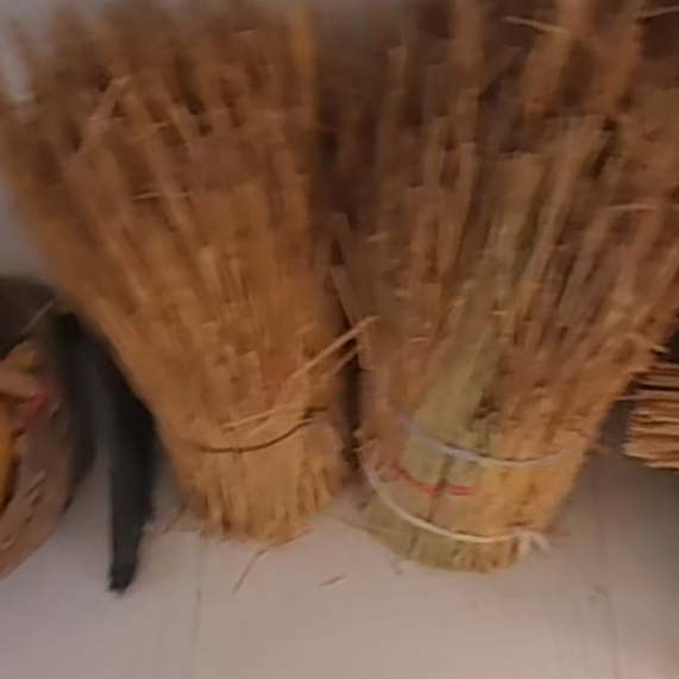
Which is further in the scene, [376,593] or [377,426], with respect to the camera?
[376,593]

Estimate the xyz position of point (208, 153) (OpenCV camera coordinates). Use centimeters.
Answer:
(-10.9, -15.4, 70.2)

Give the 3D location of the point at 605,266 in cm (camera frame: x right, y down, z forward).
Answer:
(20.3, -5.5, 63.6)

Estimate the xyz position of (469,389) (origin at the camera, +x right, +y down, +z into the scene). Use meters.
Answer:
(0.131, 0.050, 0.853)

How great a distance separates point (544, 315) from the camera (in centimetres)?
71.5

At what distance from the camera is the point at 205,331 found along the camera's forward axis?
2.714 feet

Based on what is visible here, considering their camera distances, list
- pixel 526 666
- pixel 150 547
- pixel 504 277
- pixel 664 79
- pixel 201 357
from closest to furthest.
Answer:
pixel 664 79, pixel 504 277, pixel 201 357, pixel 526 666, pixel 150 547

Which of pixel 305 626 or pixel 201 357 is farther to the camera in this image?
pixel 305 626

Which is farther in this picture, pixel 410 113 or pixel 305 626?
pixel 305 626

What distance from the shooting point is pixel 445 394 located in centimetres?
87.3

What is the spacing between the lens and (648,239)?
623mm

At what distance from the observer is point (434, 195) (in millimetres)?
659

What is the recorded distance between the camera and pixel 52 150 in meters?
0.70

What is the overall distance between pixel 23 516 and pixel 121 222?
1.807 feet

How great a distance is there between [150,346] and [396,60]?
1.252 feet

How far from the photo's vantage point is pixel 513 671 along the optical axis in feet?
3.81

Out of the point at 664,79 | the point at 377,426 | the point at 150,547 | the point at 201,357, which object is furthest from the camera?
the point at 150,547

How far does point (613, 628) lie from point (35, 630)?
81.2 cm

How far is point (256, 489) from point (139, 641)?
28.4 cm

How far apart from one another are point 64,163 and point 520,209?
0.37 metres

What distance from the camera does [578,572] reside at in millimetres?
1206

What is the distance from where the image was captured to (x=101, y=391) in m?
1.25

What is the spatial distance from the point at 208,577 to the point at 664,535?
66.4cm
